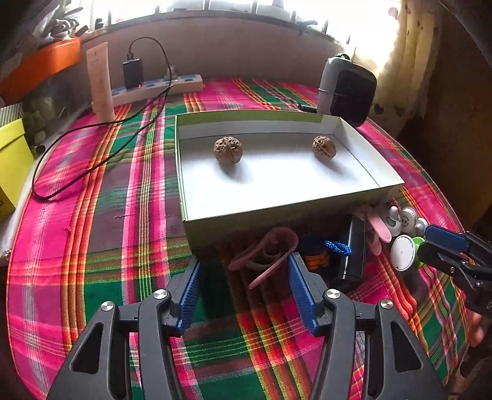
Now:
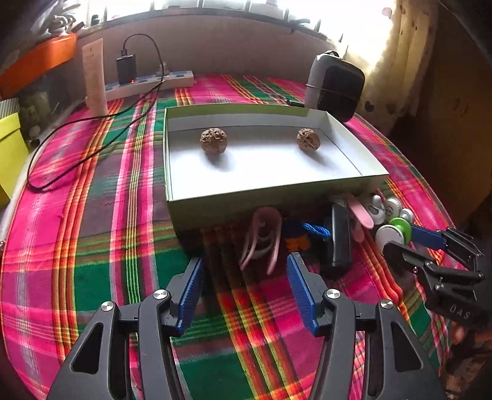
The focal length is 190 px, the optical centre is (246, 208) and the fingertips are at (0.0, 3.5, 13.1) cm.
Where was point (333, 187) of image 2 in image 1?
[353, 200]
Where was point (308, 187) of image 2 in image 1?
[330, 202]
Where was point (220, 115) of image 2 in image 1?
[232, 122]
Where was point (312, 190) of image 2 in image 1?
[333, 204]
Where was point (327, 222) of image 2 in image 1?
[345, 237]
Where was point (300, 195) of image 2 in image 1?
[321, 210]
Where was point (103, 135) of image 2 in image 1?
[111, 142]
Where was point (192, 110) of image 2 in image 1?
[203, 117]
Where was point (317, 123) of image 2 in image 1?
[332, 130]
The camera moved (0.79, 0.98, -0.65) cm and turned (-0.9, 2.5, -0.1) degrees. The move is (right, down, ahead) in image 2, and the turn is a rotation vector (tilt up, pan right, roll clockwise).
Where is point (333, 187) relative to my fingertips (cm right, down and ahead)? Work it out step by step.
Match in image 1: (353, 200)
Lens distortion: too large to triangulate
Depth ≈ 15.5 cm
Right of the camera ≈ 7.8 cm
Down from the camera ≈ -1.9 cm
From the fingertips = (right, down, depth) - fingertips = (7.8, -1.9, 15.5) - (0.0, 3.5, 13.1) = (7.8, -5.4, 2.4) cm
Is that point where the fingertips would close? no
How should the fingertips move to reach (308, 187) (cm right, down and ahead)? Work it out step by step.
Match in image 1: (330, 202)
Lens distortion: too large to triangulate
Depth ≈ 14.2 cm
Right of the camera ≈ 4.9 cm
Down from the camera ≈ -1.7 cm
From the fingertips = (right, down, depth) - fingertips = (4.9, -1.7, 14.2) - (0.0, 3.5, 13.1) = (4.9, -5.2, 1.1) cm
Is that point where the fingertips would close? no
